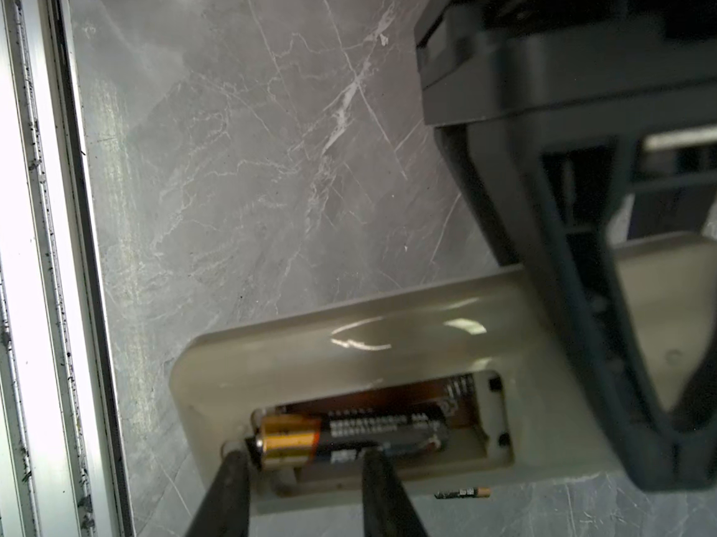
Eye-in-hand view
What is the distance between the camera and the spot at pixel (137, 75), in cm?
23.3 centimeters.
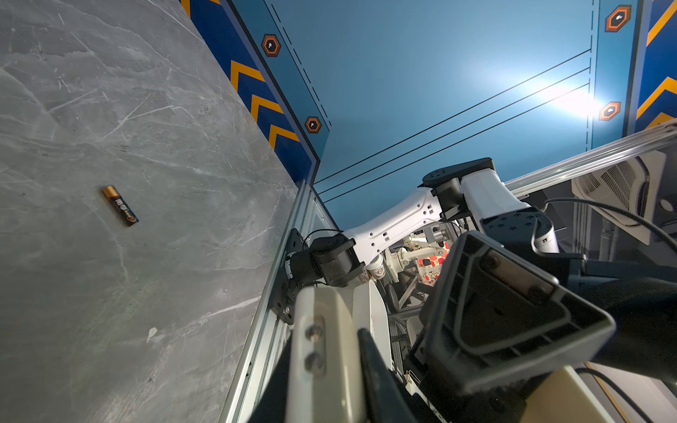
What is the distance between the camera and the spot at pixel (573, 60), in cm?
53.4 centimeters.
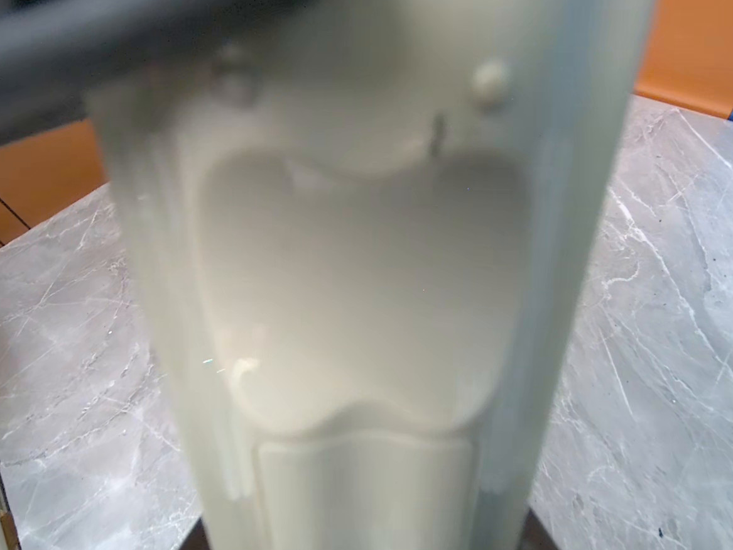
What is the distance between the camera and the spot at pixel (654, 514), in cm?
25.8 centimeters.
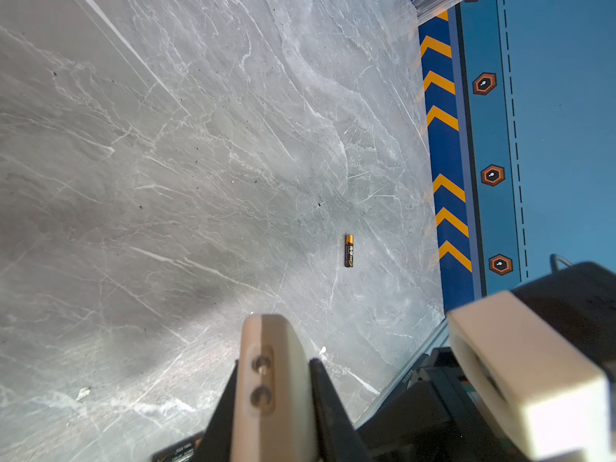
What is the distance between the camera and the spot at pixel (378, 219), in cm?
45.7 centimeters.
